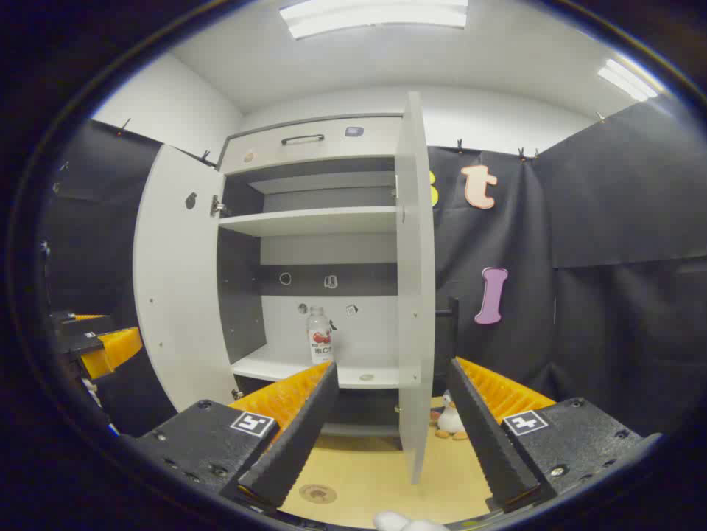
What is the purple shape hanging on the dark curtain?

A letter, like an I or l

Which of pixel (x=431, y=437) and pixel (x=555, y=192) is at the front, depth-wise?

pixel (x=431, y=437)

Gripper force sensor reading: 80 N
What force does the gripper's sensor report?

The gripper's force sensor reports 80 N.

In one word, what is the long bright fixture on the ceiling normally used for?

Lighting

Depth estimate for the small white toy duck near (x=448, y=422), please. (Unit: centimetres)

57.6 cm

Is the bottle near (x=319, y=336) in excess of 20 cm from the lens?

yes

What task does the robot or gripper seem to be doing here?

It seems to be reaching toward an open cabinet, perhaps to handle something in it or its doors.

